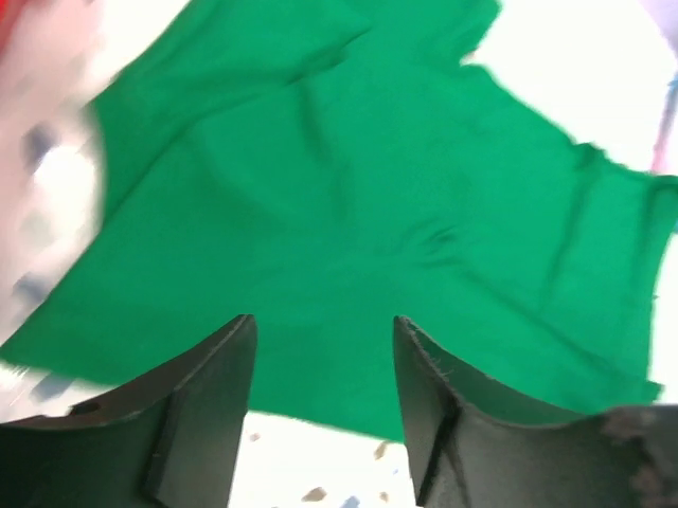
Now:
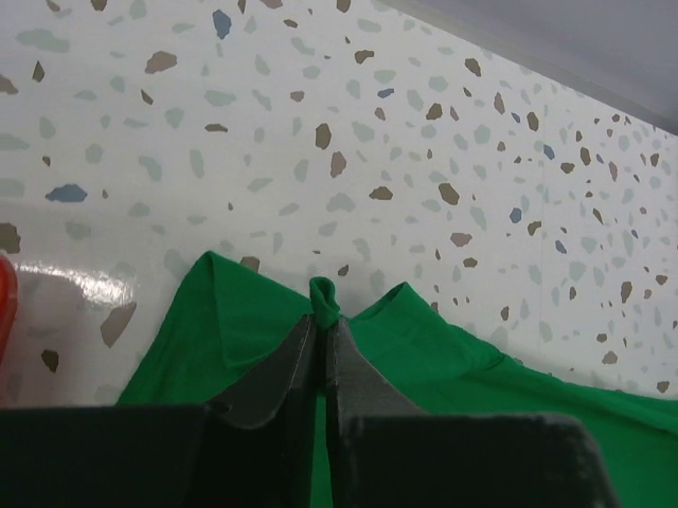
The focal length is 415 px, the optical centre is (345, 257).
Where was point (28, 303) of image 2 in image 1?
out of view
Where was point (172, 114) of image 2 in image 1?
out of view
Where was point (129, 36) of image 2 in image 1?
out of view
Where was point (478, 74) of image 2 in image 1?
out of view
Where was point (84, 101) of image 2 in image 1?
out of view
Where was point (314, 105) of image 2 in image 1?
out of view
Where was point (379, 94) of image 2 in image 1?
out of view
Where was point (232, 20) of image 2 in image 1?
out of view
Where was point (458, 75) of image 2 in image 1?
out of view
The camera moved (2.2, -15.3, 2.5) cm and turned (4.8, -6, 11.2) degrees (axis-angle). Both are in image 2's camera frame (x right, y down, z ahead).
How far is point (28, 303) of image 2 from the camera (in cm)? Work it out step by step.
Match in image 1: out of view, so can't triangulate
Estimated depth: about 22.0 cm
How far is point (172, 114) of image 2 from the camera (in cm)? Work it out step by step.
Match in image 1: out of view, so can't triangulate
Estimated depth: about 26.4 cm
